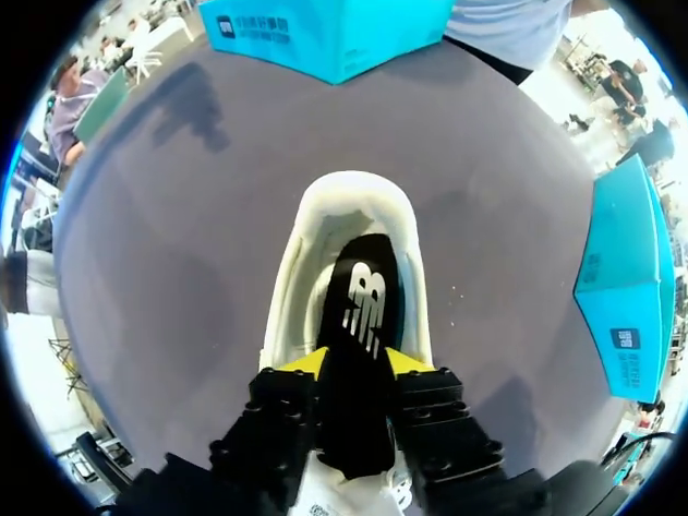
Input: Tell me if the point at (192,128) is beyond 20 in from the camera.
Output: No.
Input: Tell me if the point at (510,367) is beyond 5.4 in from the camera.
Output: Yes.
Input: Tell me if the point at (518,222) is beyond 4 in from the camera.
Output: Yes.
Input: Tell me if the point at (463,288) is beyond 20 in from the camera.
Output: No.
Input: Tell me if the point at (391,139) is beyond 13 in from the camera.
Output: No.
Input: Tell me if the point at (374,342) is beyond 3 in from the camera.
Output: Yes.
